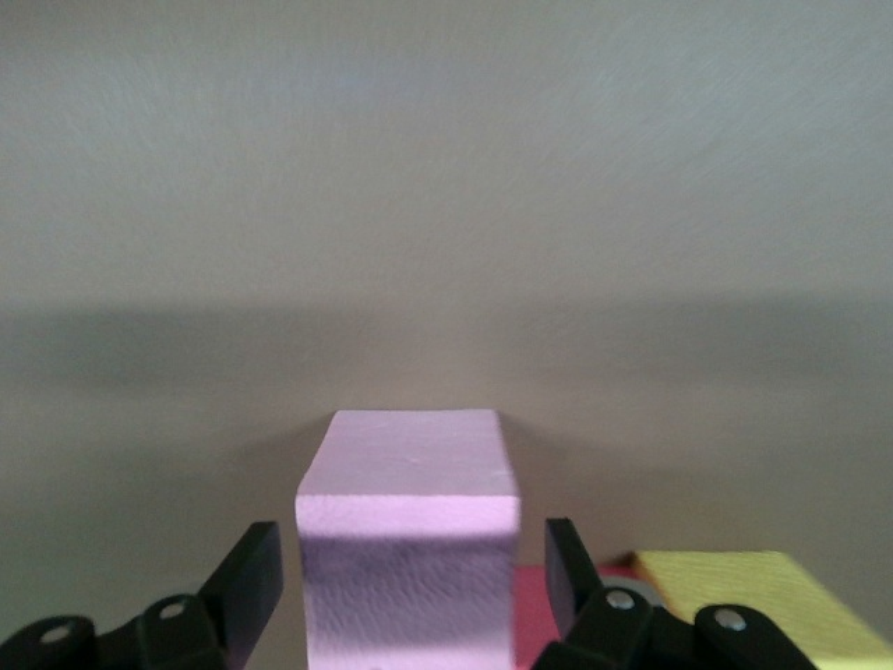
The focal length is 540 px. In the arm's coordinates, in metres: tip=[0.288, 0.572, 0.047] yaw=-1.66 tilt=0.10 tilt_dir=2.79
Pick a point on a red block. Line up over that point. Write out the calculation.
Red block: at (529, 598)
Going straight down, the gripper lands at: (414, 533)
Error right in the picture ≈ 0.040 m
Error up in the picture ≈ -0.047 m
Picture right, in the arm's axes = (cos(yaw), sin(yaw)) = (cos(-1.66), sin(-1.66)) = (-0.089, -0.996)
Picture up, in the arm's axes = (-sin(yaw), cos(yaw)) = (0.996, -0.089)
Move = error right × picture right + error up × picture up = 0.040 × (-0.089, -0.996) + (-0.047) × (0.996, -0.089) = (-0.050, -0.036) m
Goal = tip + move = (0.288, 0.572) + (-0.050, -0.036) = (0.238, 0.536) m
Distance to move = √((-0.050)² + (-0.036)²) = 0.062 m
Lined up before the move (within 0.02 m)? 0.062 ≥ 0.02, so no
